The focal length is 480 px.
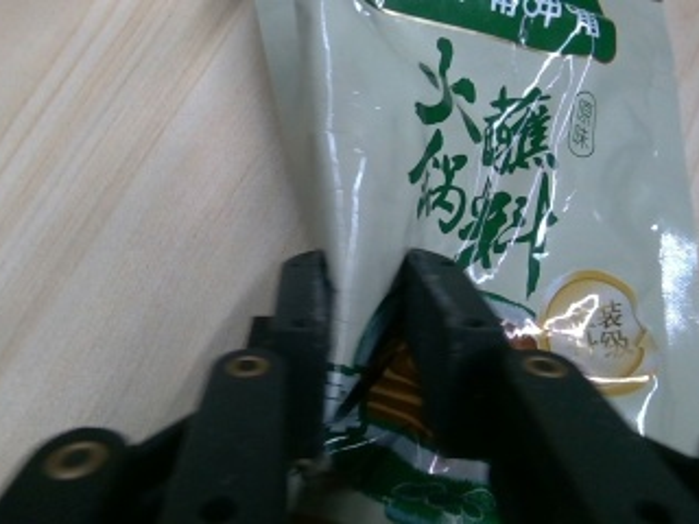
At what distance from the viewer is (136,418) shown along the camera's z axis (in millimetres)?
105

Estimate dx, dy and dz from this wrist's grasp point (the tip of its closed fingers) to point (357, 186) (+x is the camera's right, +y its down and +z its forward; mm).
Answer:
(-2, -23, -19)

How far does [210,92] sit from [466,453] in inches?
4.33

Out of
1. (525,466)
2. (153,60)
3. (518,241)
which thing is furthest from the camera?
(153,60)

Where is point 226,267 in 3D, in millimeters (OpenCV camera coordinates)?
(-31, 1, 117)

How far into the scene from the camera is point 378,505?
0.290ft

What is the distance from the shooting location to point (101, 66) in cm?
12.8

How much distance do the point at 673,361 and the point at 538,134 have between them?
6.7 cm

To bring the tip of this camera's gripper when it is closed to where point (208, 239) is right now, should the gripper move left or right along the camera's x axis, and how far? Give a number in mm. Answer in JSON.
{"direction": "left", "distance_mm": 39}

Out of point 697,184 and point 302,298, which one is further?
point 697,184

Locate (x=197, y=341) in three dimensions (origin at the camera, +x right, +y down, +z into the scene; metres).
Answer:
(-0.036, 0.019, 0.111)

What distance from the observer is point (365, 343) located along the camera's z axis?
92 mm

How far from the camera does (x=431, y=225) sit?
0.333 ft

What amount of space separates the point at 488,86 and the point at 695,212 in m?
0.07

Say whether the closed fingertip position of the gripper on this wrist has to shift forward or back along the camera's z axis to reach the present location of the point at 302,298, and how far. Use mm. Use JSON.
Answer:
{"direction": "back", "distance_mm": 34}

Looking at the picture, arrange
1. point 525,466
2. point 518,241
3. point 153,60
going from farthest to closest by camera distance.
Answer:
1. point 153,60
2. point 518,241
3. point 525,466

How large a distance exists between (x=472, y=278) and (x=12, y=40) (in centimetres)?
14.0

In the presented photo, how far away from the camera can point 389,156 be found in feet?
0.33

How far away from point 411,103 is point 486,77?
22 mm

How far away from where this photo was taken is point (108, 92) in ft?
0.41

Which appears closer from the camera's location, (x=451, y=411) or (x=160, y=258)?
(x=451, y=411)

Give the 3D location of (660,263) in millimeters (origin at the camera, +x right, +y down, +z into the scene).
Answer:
(71, 0, 112)

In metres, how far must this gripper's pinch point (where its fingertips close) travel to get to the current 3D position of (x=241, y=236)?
0.04

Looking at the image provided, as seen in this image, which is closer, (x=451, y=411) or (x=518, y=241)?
(x=451, y=411)

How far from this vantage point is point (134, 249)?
4.55 inches

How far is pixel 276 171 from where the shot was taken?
12.5 centimetres
